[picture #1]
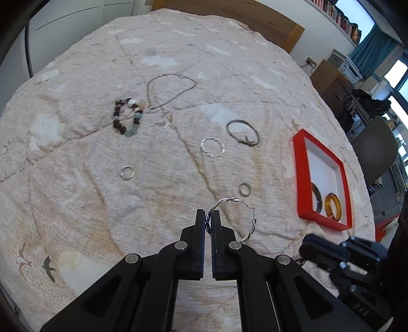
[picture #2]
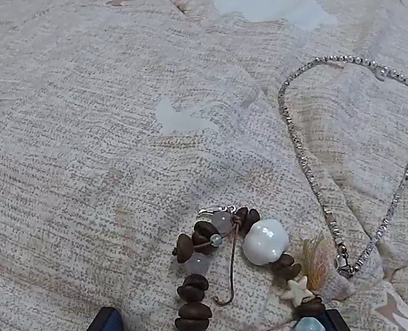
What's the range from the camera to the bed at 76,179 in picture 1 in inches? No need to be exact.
6 inches.

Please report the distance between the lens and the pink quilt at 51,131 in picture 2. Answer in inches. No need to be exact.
6 inches.

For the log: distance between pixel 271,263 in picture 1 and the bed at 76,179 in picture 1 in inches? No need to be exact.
9 inches.

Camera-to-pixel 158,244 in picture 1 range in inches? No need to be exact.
7 inches.

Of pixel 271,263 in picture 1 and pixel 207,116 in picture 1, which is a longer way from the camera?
Pixel 207,116 in picture 1.

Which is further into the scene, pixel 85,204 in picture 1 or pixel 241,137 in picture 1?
Pixel 241,137 in picture 1.

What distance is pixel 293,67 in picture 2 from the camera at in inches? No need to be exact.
7 inches.

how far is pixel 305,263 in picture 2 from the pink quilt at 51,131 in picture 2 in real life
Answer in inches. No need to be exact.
5 inches.

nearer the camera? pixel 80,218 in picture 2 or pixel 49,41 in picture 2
Pixel 80,218 in picture 2.

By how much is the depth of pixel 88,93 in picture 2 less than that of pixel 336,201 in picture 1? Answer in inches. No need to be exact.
6 inches.

